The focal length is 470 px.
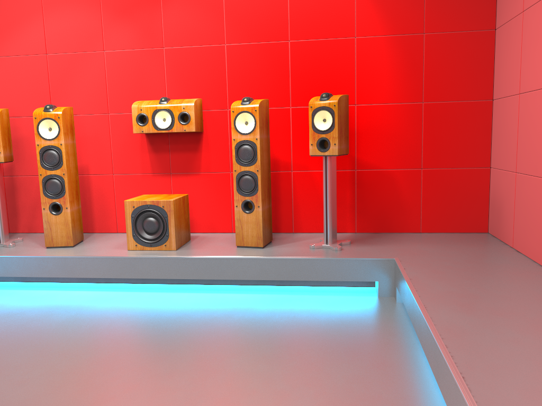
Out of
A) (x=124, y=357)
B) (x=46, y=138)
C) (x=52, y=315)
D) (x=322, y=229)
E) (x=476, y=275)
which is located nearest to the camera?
(x=124, y=357)

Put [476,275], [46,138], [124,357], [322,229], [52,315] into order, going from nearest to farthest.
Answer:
1. [124,357]
2. [476,275]
3. [52,315]
4. [46,138]
5. [322,229]

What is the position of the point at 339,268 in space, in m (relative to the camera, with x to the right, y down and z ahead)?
(0.43, 0.42, 2.98)

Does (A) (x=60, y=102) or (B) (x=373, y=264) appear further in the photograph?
(A) (x=60, y=102)

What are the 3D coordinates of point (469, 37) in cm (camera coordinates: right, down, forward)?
(145, -121, 342)

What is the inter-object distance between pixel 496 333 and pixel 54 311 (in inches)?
96.5

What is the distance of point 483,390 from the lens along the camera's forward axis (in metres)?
1.40

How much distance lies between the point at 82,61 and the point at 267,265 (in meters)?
2.32

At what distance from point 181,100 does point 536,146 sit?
2427 millimetres

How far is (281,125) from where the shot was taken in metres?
3.69

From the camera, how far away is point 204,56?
369 cm

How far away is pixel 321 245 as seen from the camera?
3255 mm

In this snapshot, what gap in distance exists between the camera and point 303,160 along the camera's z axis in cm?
371

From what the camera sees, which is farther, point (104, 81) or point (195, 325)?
point (104, 81)

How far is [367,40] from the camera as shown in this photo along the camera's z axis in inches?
138

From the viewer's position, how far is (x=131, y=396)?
1887 mm

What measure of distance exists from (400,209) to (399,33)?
132 centimetres

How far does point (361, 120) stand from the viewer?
142 inches

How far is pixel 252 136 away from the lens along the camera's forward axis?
3.19 meters

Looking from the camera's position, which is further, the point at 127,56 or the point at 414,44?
the point at 127,56

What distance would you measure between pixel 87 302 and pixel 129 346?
82 centimetres

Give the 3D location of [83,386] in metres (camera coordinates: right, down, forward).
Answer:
(-0.79, 0.77, 1.98)

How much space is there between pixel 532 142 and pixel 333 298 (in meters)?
1.52
